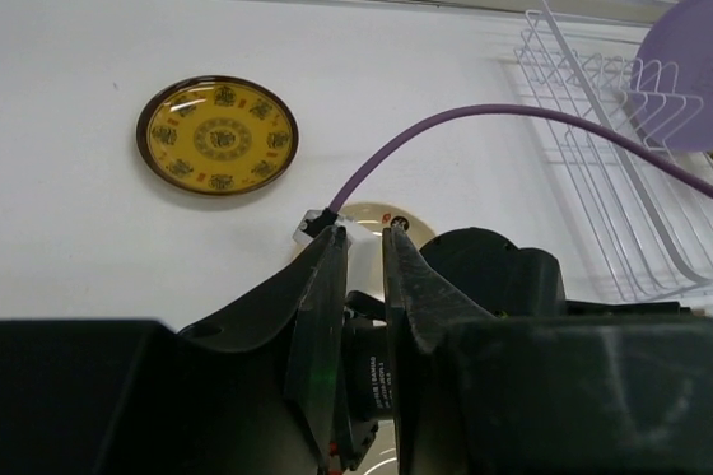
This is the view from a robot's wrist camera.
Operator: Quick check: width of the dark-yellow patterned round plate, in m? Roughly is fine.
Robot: The dark-yellow patterned round plate has a width of 0.14 m.
